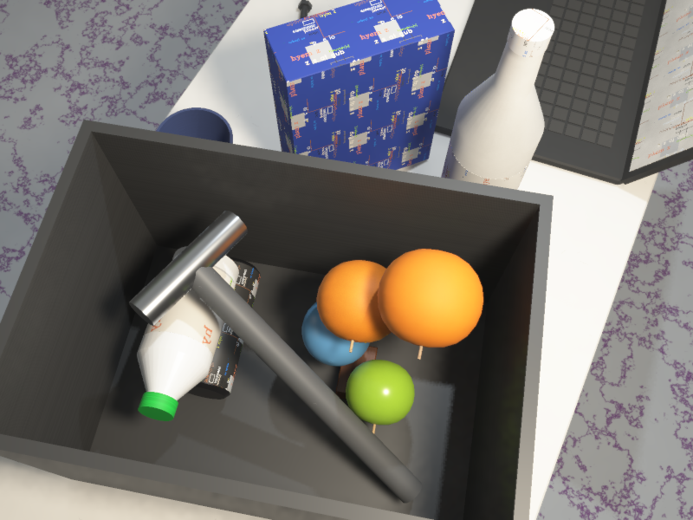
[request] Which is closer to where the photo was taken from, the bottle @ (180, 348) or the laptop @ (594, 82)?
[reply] the bottle
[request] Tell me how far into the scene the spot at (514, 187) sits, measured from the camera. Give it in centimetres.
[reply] 65.1 cm
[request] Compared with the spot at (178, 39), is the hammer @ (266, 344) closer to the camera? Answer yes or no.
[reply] yes
